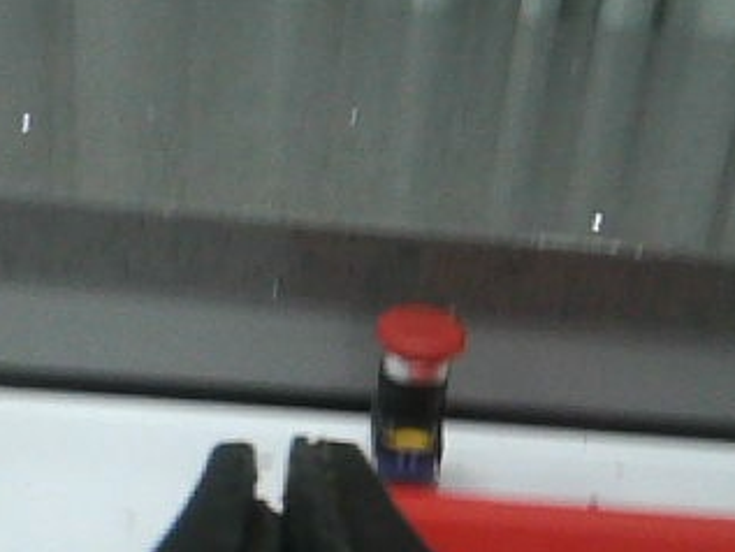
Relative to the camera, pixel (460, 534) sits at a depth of 44 cm.
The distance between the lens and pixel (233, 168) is 59 cm.
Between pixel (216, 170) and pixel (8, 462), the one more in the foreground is pixel (8, 462).
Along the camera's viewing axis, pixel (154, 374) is 55 cm out.
